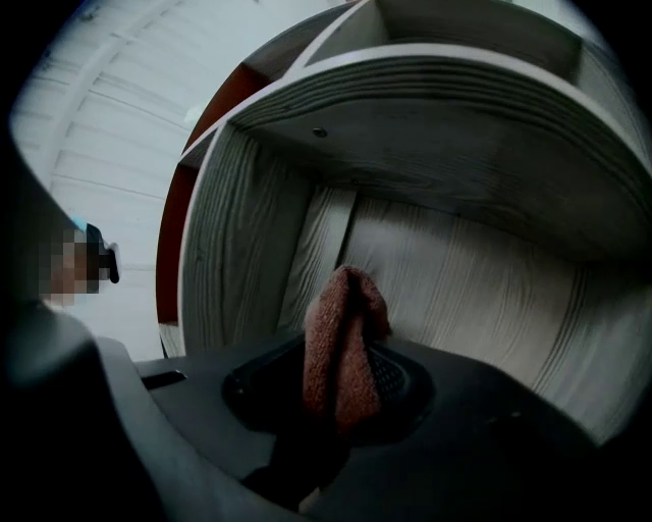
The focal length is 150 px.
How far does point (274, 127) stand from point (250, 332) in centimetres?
19.4

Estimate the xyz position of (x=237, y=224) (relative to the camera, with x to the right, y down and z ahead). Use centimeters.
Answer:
(-7.4, -2.6, 11.4)

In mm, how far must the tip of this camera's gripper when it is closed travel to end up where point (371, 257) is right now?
92

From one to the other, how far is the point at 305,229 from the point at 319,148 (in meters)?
0.10

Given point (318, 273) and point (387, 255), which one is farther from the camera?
point (318, 273)

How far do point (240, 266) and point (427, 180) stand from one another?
0.543 ft

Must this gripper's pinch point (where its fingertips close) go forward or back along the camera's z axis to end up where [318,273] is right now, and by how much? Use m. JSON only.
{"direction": "forward", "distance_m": 0.073}

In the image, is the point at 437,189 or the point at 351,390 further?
the point at 437,189

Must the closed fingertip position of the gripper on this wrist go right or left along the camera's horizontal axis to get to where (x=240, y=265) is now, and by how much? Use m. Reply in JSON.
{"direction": "left", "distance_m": 0.072}

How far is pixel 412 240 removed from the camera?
0.471 ft

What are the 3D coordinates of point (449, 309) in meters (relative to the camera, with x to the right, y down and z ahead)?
(0.119, 0.052, 0.125)

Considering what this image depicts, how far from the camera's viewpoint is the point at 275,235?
0.15 meters

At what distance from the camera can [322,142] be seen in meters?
0.09

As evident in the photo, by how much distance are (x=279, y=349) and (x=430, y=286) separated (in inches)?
5.57

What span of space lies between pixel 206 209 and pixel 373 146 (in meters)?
0.12

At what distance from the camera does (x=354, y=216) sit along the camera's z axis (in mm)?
168

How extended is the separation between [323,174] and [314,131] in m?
0.06

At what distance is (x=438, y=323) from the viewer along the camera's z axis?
0.13 m

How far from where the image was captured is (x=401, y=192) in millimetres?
125

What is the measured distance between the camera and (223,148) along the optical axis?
83 mm

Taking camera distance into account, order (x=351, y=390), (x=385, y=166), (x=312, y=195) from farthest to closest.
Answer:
(x=312, y=195), (x=385, y=166), (x=351, y=390)

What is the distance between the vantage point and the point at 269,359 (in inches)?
2.63

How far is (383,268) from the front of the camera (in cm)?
15.5

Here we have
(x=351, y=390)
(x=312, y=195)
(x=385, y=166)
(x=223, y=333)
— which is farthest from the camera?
(x=312, y=195)

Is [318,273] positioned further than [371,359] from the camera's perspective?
Yes

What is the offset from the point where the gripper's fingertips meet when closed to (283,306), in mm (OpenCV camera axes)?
(-51, 10, 82)

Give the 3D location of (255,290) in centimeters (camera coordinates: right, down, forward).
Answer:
(-7.6, 3.4, 14.8)
